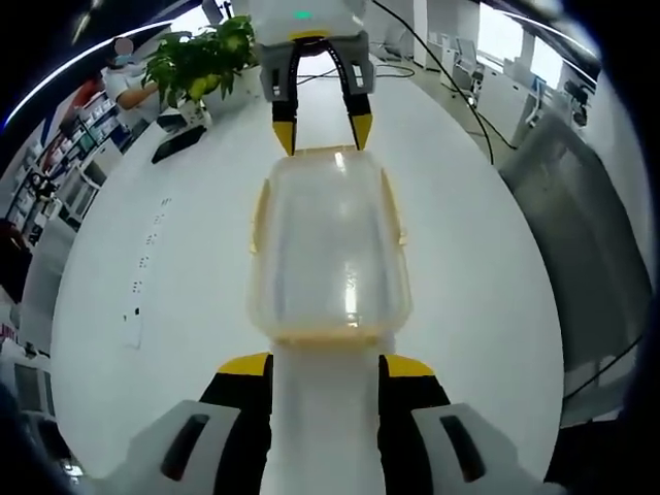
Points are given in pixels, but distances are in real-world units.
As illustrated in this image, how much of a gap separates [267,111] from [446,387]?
0.589 meters

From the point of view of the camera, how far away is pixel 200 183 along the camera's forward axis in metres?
0.317

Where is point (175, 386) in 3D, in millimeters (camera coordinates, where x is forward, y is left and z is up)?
(168, 170, -147)

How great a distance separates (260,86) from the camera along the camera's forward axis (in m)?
0.438

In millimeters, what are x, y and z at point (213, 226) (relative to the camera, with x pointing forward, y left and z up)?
(264, 151, 39)

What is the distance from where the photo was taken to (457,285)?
196 mm

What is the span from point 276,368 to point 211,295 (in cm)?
10.9

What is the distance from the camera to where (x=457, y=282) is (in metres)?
0.198

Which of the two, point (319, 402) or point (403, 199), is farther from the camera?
point (403, 199)

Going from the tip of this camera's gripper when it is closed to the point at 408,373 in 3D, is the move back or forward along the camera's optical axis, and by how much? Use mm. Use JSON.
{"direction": "back", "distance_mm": 41}

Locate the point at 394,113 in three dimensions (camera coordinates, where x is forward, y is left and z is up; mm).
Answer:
(367, -139, 293)

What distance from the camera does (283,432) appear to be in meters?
0.146

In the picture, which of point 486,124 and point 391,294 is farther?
point 486,124

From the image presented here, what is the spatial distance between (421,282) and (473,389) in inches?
4.97

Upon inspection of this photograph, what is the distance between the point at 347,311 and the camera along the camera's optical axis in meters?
0.196

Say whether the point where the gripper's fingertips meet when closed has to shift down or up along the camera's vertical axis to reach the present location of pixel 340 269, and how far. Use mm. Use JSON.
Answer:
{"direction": "up", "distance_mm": 36}

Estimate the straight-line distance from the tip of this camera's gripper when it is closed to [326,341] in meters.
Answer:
0.067

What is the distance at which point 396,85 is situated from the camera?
46.7 cm

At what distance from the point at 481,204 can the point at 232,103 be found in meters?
0.617

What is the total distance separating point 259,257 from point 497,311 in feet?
0.885

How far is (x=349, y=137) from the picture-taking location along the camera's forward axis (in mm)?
328

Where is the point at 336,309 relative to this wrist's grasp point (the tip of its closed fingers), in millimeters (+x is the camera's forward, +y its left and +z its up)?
(74, -12, 0)

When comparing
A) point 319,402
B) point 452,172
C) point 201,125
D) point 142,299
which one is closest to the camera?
point 319,402

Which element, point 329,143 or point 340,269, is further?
point 329,143

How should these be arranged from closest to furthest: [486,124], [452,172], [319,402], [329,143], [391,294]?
[319,402] < [391,294] < [452,172] < [329,143] < [486,124]

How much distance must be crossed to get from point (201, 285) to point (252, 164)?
207 mm

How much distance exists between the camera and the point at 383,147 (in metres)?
0.307
